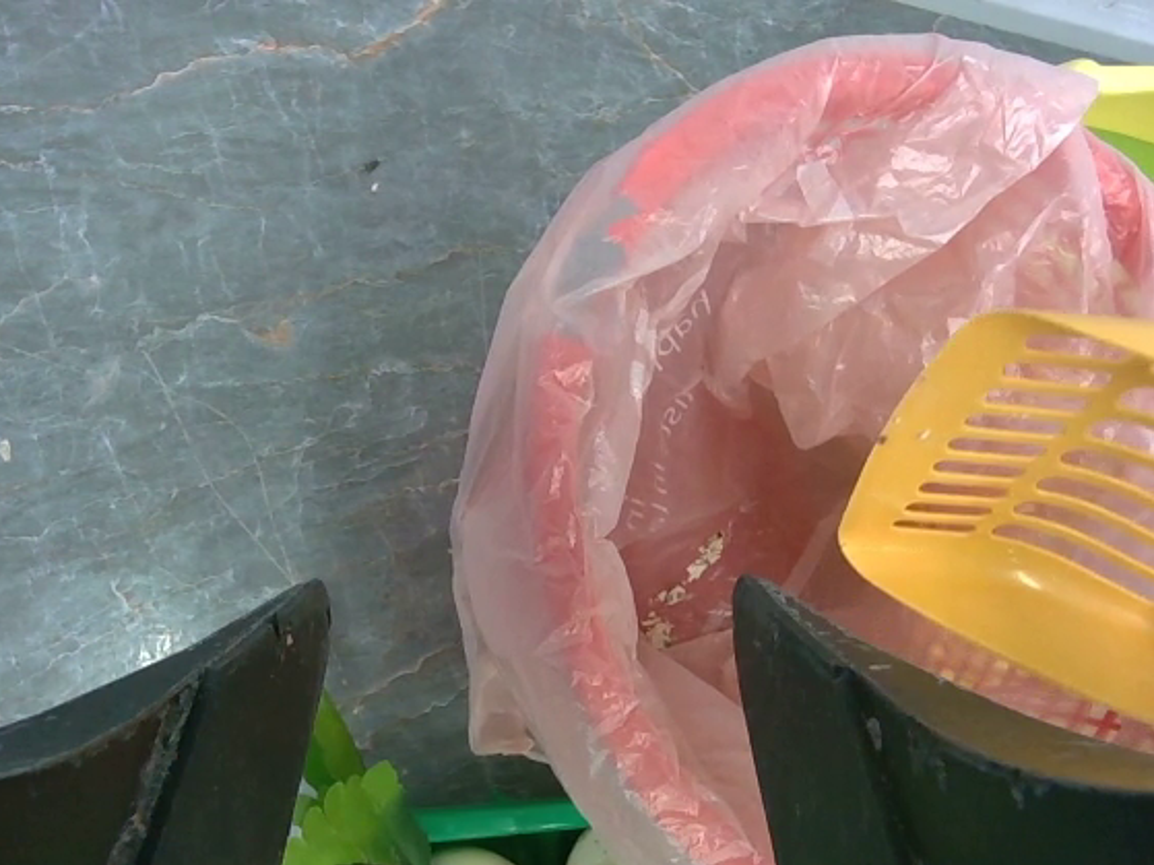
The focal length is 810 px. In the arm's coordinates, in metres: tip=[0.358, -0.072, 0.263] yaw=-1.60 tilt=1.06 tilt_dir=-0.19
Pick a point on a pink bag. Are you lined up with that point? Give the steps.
Pink bag: at (721, 318)
Spot straight below the gripper: (466, 612)
Gap right in the picture ≈ 0.104 m
Gap up in the picture ≈ 0.109 m
Picture right, in the arm's axes = (cos(yaw), sin(yaw)) = (cos(-1.60), sin(-1.60)) = (-0.029, -1.000)
Picture up, in the arm's axes = (-sin(yaw), cos(yaw)) = (1.000, -0.029)
Move = gap right · picture right + gap up · picture up = 0.104 · (-0.029, -1.000) + 0.109 · (1.000, -0.029) = (0.106, -0.107) m
New position = tip + move = (0.358, -0.072) + (0.106, -0.107) = (0.464, -0.179) m
Distance to move = √(0.106² + (-0.107)²) = 0.151 m
Lined up (within 0.02 m)? 0.151 ≥ 0.02, so no
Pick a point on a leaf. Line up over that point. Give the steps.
Leaf: at (358, 855)
Spot straight below the gripper: (466, 612)
Gap right in the picture ≈ -0.017 m
Gap up in the picture ≈ -0.080 m
Picture right, in the arm's axes = (cos(yaw), sin(yaw)) = (cos(-1.60), sin(-1.60)) = (-0.029, -1.000)
Picture up, in the arm's axes = (-sin(yaw), cos(yaw)) = (1.000, -0.029)
Move = gap right · picture right + gap up · picture up = -0.017 · (-0.029, -1.000) + (-0.080) · (1.000, -0.029) = (-0.080, 0.019) m
New position = tip + move = (0.358, -0.072) + (-0.080, 0.019) = (0.278, -0.053) m
Distance to move = √((-0.080)² + 0.019²) = 0.082 m
Lined up to begin with (within 0.02 m)? 0.082 ≥ 0.02, so no
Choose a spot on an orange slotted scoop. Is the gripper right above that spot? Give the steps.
Orange slotted scoop: at (1018, 504)
Spot straight below the gripper: (466, 612)
Gap right in the picture ≈ 0.132 m
Gap up in the picture ≈ 0.026 m
Picture right, in the arm's axes = (cos(yaw), sin(yaw)) = (cos(-1.60), sin(-1.60)) = (-0.029, -1.000)
Picture up, in the arm's axes = (-sin(yaw), cos(yaw)) = (1.000, -0.029)
Move = gap right · picture right + gap up · picture up = 0.132 · (-0.029, -1.000) + 0.026 · (1.000, -0.029) = (0.022, -0.133) m
New position = tip + move = (0.358, -0.072) + (0.022, -0.133) = (0.380, -0.205) m
Distance to move = √(0.022² + (-0.133)²) = 0.135 m
Lined up (within 0.02 m)? 0.135 ≥ 0.02, so no
